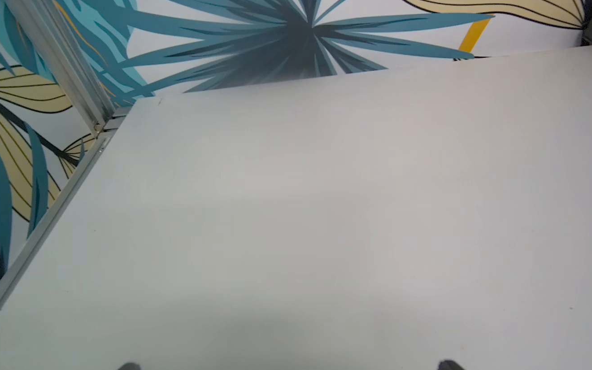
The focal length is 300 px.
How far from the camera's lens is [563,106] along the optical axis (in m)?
0.310

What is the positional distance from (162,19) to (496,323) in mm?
437

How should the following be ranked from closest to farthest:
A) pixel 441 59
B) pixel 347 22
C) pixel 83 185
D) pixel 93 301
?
pixel 93 301 → pixel 83 185 → pixel 347 22 → pixel 441 59

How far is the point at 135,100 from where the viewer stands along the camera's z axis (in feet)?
1.461

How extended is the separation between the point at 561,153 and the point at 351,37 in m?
0.253

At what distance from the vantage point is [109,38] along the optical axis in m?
0.389

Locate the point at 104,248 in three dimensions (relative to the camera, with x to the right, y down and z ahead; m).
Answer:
(-0.162, 0.051, 0.245)

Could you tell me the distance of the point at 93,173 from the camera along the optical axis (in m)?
0.317

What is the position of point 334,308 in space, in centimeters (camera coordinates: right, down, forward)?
(2.5, 7.5, 19.2)

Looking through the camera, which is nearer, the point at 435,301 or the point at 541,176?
the point at 435,301

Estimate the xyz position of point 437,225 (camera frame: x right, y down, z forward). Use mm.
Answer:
(106, 29, 228)

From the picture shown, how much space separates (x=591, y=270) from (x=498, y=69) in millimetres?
262

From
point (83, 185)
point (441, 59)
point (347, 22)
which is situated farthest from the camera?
point (441, 59)

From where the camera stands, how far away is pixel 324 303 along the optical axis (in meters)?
0.194

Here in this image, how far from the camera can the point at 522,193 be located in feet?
0.788

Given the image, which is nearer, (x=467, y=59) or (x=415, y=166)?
(x=415, y=166)

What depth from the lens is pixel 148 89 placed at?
1.421ft

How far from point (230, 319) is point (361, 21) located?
0.355 metres

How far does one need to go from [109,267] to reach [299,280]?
0.153 meters

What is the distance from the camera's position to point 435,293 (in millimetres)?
192

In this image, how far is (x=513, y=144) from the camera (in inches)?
11.03

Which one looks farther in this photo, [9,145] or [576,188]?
[9,145]

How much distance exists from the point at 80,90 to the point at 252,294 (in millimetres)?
386
